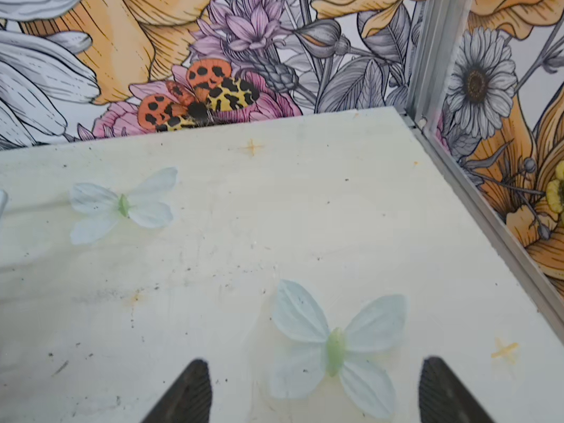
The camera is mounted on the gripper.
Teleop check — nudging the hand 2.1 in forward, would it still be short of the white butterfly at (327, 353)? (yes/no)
Yes.

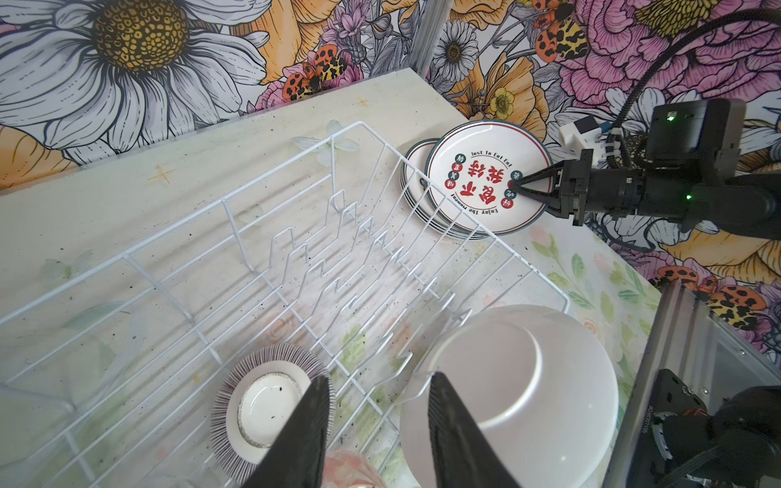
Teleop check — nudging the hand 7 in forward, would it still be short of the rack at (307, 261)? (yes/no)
Yes.

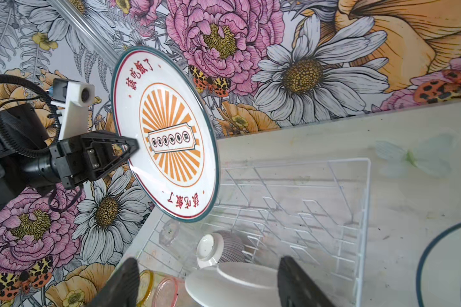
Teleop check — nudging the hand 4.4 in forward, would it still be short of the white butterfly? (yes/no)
Yes.

